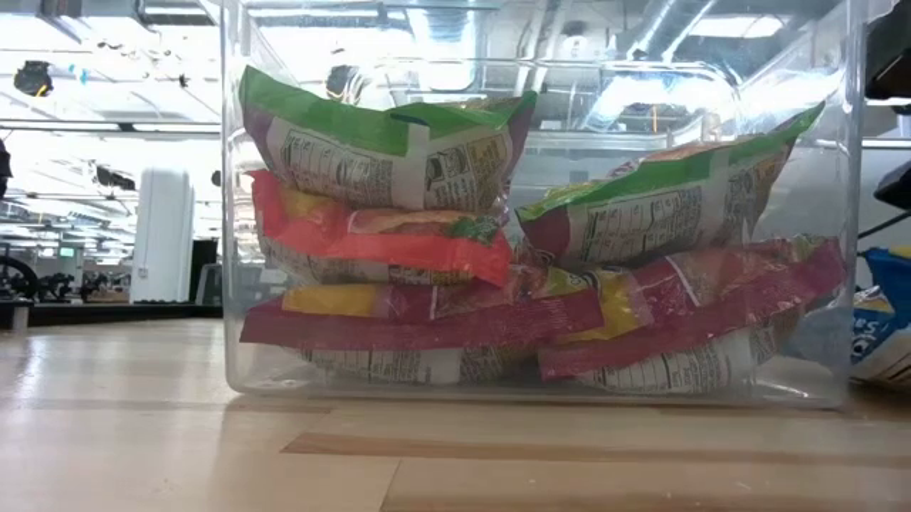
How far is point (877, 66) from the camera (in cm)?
22.2
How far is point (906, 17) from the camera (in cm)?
20.4
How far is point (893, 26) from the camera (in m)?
0.213
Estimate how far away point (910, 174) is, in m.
0.254
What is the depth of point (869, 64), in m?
0.230
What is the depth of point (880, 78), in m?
0.221
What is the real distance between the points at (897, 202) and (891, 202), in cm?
0.3
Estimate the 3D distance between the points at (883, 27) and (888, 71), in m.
0.024
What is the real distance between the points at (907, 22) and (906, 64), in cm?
1.9
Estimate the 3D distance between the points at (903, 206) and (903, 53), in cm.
11.7
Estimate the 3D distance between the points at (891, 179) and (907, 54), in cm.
9.6
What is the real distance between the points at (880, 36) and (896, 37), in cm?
1.6
